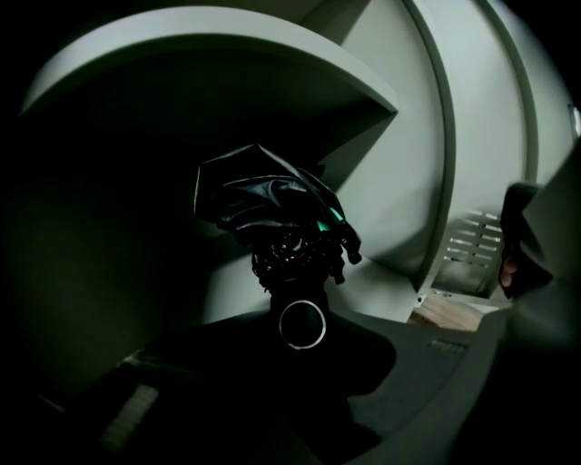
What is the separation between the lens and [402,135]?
0.323 ft

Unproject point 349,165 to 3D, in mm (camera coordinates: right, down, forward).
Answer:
(79, -95, 170)

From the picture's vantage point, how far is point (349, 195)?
7.73 inches

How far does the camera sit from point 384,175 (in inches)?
5.52

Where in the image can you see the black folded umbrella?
(272, 208)

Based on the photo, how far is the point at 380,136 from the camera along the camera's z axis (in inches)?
4.67

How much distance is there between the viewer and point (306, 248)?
0.10 metres

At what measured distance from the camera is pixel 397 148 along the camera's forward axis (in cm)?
11.1

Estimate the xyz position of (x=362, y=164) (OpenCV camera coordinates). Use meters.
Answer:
(0.091, -0.090, 0.155)

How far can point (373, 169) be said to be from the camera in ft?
0.48

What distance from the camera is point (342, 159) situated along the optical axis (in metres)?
0.17
